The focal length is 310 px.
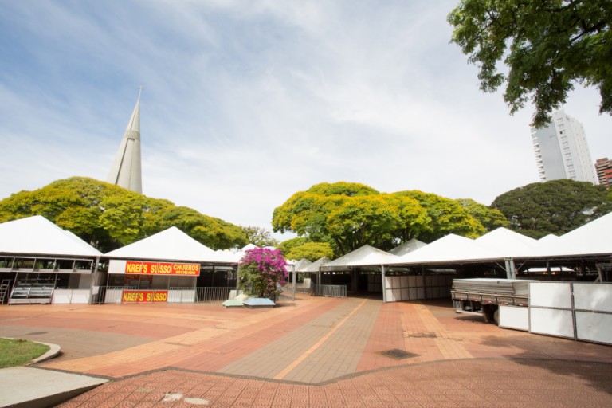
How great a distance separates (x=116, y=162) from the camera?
58.6 meters

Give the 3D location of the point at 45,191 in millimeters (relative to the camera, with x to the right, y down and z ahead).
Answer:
(-24894, -1182, 29359)

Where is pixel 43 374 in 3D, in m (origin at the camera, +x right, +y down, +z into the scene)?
(-4.37, 2.83, 5.11)

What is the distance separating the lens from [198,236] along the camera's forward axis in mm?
34250

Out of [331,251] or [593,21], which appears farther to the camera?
[331,251]

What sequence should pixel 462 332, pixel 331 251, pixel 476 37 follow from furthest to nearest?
pixel 331 251, pixel 462 332, pixel 476 37

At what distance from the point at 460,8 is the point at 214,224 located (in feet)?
109

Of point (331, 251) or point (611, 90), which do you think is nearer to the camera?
point (611, 90)

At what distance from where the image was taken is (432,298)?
2345 centimetres

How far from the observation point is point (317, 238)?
27.6 m

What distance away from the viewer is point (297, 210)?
29078 mm

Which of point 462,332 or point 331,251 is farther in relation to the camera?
point 331,251

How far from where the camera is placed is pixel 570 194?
169 ft

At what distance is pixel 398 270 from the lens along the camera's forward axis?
111 feet

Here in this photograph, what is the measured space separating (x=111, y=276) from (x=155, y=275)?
3314 millimetres

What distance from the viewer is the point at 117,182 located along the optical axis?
57312 mm

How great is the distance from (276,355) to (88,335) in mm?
5962

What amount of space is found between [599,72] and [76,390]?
9913mm

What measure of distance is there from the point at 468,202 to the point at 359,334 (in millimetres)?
45560

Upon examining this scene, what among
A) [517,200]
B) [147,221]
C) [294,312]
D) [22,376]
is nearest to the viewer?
[22,376]

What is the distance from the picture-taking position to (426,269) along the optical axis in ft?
116

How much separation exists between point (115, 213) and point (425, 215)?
31091mm

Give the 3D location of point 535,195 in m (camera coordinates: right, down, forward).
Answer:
(40.01, -1.46, 53.59)
